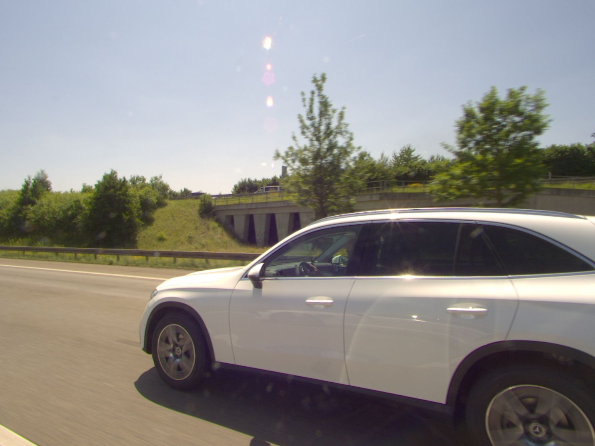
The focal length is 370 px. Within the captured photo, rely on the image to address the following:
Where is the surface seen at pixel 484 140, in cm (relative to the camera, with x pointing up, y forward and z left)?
(354, 1736, -829)

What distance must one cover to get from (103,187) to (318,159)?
78.0ft

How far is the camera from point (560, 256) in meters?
2.37

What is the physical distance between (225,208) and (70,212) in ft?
55.8

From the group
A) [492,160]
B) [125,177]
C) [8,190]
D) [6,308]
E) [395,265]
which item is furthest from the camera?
[8,190]

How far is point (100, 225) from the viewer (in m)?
34.7

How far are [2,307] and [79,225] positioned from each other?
3041cm

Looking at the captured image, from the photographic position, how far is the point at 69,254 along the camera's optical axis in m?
21.7

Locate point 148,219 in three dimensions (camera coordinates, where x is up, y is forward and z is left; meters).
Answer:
(0.34, 40.54, 16.56)

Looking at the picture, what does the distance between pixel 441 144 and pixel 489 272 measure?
698 inches

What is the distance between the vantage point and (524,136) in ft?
58.4

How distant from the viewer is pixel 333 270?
373 cm

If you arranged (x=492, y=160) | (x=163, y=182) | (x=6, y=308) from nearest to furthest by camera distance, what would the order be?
1. (x=6, y=308)
2. (x=492, y=160)
3. (x=163, y=182)

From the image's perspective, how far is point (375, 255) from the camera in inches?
110

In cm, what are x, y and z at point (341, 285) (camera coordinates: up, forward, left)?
(-45, 281, -32)

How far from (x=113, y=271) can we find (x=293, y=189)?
10.8 meters

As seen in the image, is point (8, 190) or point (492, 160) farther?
point (8, 190)

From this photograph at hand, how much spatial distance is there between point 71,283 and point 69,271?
13.6 ft

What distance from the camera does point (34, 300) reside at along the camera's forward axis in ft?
27.1

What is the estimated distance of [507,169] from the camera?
19295mm

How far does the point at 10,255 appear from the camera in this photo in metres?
24.1

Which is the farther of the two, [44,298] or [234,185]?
[234,185]
